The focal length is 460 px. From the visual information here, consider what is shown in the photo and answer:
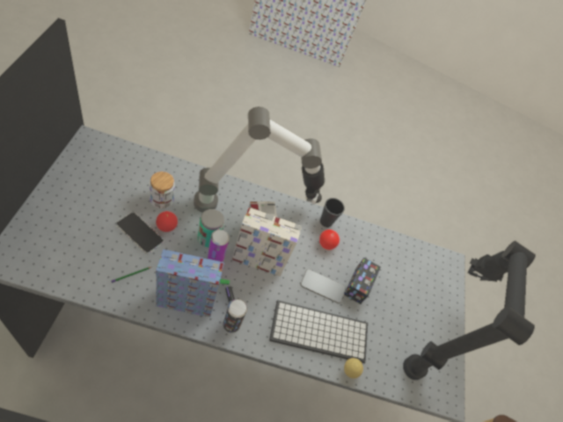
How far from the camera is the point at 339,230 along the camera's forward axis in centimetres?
164.6

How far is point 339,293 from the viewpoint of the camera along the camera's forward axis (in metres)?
1.499

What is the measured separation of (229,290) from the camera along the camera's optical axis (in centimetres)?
140.8

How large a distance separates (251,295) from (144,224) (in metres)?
0.408

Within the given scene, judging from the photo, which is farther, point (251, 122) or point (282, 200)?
point (282, 200)

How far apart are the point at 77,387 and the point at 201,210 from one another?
0.981 meters

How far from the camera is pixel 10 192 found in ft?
4.423

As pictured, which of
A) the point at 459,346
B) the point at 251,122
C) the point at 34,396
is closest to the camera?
the point at 459,346

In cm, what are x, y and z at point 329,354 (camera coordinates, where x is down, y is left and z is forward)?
(43.2, -14.4, 137.7)

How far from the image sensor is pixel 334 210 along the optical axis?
5.358 feet

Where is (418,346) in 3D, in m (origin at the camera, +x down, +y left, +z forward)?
(0.437, -0.440, 1.462)

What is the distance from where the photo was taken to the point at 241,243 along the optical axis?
54.80 inches

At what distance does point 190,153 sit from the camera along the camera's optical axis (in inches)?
106.37

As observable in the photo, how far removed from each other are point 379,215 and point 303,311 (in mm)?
1457

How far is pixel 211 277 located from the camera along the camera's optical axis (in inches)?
46.65

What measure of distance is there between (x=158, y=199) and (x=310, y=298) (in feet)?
1.907

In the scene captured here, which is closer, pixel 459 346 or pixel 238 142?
pixel 459 346
